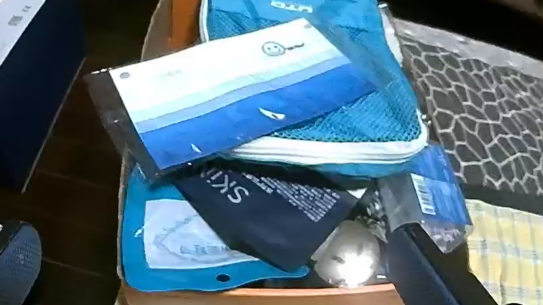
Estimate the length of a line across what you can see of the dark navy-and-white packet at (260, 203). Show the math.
True size ≈ 9.6 cm
Edge pixels: (190, 172), (329, 233)
Size in pixels = √((329 - 190)² + (233 - 172)²) = 152 px
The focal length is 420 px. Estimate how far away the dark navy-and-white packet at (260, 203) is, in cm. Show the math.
Distance from the camera = focal length · true size / size in pixels = 420 · 9.6 / 152 = 26.5 cm
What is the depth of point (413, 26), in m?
0.575
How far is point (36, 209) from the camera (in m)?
0.755
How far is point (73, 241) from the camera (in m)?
0.724
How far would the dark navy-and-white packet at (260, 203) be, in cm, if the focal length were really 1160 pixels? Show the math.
Distance from the camera = focal length · true size / size in pixels = 1160 · 9.6 / 152 = 73.3 cm
